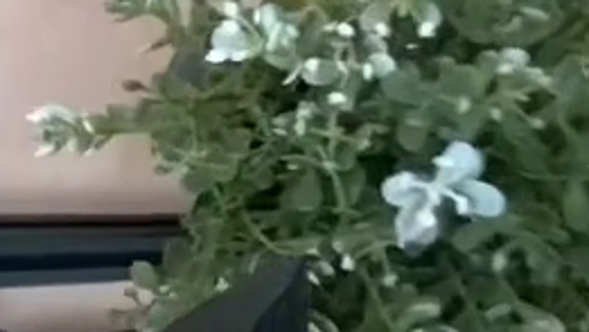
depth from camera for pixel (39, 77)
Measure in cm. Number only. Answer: 28.7
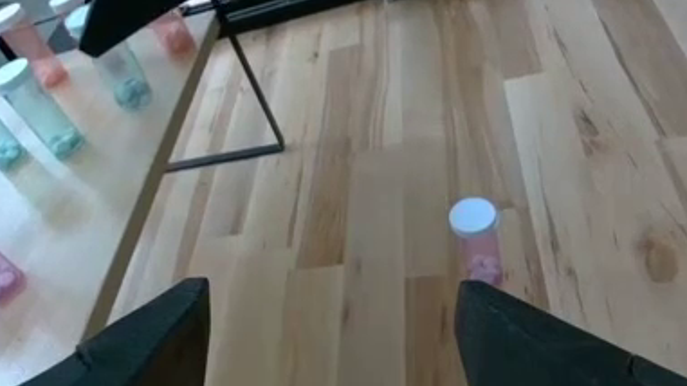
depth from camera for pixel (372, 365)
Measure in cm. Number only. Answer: 37.3
